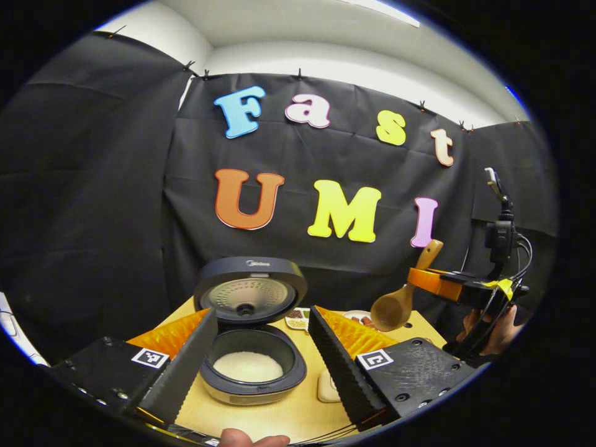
I'd like the distance from the camera to the surface at (376,236). 35.5 inches
How far does the camera sit from the cooker at pixel (253,370)? 13.7 inches
Looking at this photo, what's the depth of the surface at (295,139)? 33.7 inches
From the camera, how far is the surface at (368,206)? 35.4 inches
What is the distance between the camera and the surface at (424,230)? 34.2 inches
For this image, determine the depth of the surface at (249,293). 14.6 inches
At what distance from the camera does the surface at (173,208) appear? 31.3 inches
